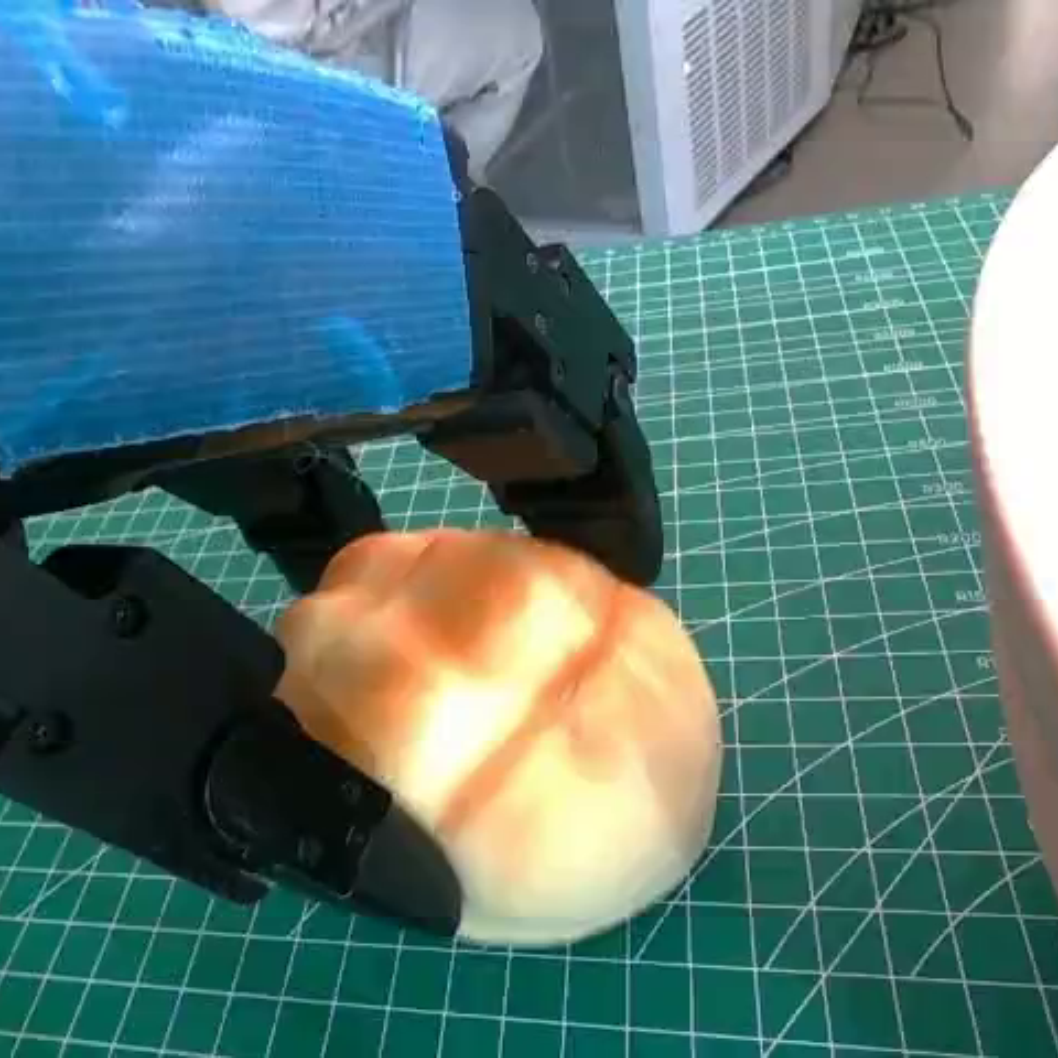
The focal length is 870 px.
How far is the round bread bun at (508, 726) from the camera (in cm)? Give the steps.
Physical size ≈ 6.6 cm
Opposite edges: (429, 529), (593, 934)
Size in pixels = √((593 - 429)² + (934 - 529)²) = 437 px
Distance from the camera = focal length × physical size / size in pixels = 870 × 6.6 / 437 = 13.1 cm
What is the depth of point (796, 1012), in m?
0.124
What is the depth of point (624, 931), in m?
0.138
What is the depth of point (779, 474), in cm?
20.0
